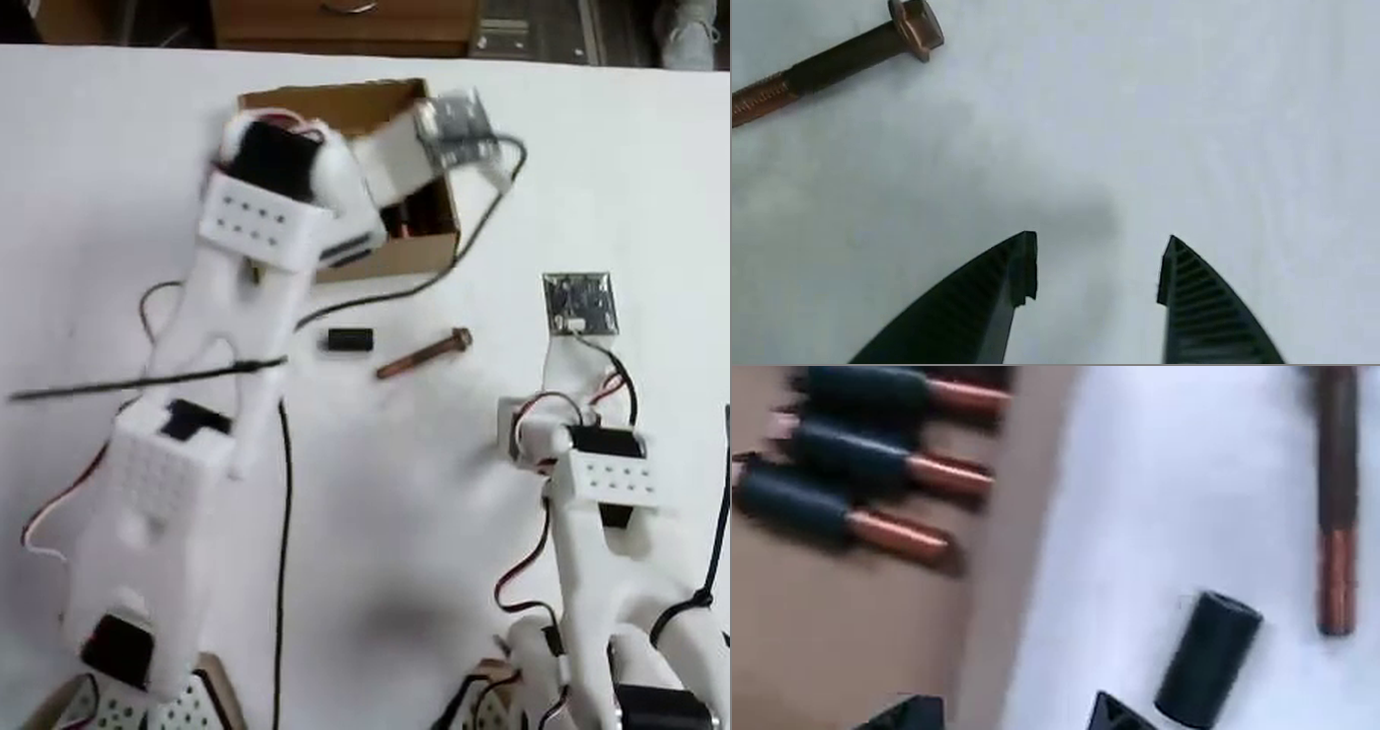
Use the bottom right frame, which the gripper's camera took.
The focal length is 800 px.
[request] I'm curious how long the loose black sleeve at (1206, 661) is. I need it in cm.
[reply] Best guess, 3.7 cm.
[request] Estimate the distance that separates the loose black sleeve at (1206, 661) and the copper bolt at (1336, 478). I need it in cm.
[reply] 5.5 cm
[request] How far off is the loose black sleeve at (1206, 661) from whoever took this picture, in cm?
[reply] I'd estimate 21.0 cm.
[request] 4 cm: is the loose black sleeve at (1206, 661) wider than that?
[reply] No.
